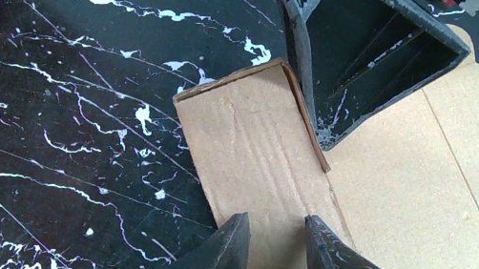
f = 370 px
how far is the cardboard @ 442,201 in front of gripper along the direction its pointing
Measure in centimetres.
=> approx. 6.6 cm
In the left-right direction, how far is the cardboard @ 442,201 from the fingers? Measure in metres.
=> right: 0.109 m
